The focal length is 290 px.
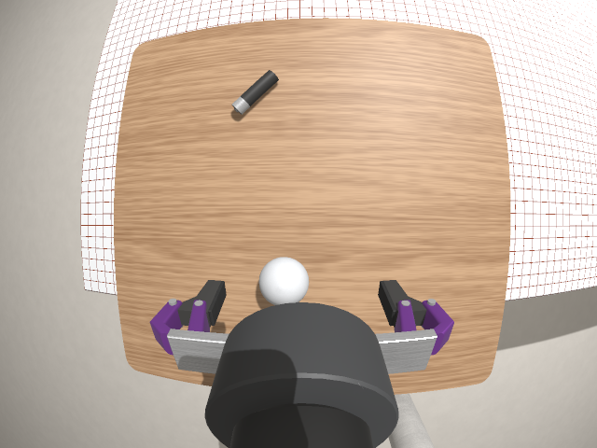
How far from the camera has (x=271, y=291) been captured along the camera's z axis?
0.749ft

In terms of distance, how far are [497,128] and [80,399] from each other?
192.4 centimetres

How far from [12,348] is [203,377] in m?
2.048

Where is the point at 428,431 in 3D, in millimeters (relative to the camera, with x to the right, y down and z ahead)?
(550, 877, 940)

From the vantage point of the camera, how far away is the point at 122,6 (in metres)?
0.285

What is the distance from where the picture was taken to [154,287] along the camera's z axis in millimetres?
280

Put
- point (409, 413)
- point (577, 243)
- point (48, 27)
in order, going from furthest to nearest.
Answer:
point (48, 27) > point (409, 413) > point (577, 243)

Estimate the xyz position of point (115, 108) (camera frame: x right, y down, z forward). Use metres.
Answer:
(-0.219, -0.138, 0.285)

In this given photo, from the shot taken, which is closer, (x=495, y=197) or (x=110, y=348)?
(x=495, y=197)

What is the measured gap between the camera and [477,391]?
3.024 ft

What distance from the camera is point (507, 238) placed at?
0.821 feet

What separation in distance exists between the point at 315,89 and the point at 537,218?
277mm

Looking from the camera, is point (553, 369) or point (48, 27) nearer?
point (553, 369)

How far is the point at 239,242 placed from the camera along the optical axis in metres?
0.272

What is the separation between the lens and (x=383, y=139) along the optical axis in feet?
0.852

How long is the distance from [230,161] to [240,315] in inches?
5.83

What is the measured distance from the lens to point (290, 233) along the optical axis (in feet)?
0.879
